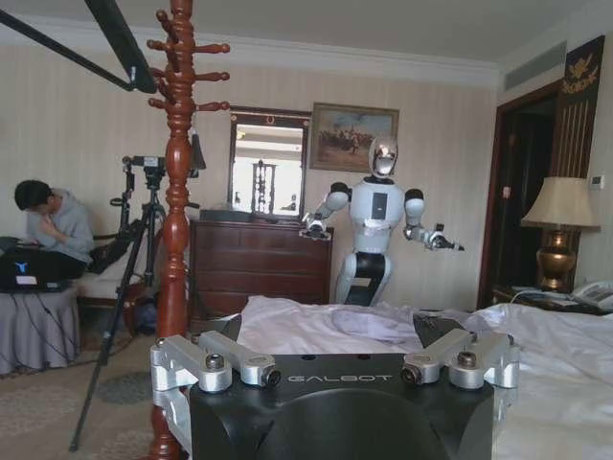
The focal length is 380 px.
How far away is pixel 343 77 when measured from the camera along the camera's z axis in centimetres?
349.0

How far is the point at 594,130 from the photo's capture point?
8.070 ft

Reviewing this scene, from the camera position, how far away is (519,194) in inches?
137.58

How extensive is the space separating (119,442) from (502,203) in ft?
11.498

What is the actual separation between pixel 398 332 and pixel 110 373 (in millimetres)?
1810

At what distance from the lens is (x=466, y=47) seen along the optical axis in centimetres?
326.8

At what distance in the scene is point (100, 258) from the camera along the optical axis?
9.810 ft

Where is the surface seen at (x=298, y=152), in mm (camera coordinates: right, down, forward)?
(-95, -754, 3475)

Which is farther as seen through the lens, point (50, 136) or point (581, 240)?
point (50, 136)

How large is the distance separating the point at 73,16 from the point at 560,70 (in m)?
3.904

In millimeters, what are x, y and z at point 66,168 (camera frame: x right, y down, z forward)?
(-2174, -599, 3360)

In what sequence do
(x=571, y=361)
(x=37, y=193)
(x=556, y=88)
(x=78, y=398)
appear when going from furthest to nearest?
(x=556, y=88) > (x=37, y=193) > (x=78, y=398) > (x=571, y=361)

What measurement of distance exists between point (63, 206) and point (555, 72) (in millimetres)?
3786

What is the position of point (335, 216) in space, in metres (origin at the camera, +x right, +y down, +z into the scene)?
(0.255, -0.176, 3.564)

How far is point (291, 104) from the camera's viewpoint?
3476 millimetres

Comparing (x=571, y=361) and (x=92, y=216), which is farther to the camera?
(x=92, y=216)

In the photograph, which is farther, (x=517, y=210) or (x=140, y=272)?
(x=517, y=210)

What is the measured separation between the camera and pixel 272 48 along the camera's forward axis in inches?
134.51

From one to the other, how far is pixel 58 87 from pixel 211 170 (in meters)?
1.502

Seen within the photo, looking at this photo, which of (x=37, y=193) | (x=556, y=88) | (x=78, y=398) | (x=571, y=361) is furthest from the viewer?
(x=556, y=88)

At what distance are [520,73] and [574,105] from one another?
0.831 metres

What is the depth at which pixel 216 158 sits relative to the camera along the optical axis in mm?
3419

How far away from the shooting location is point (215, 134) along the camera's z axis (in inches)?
134.09
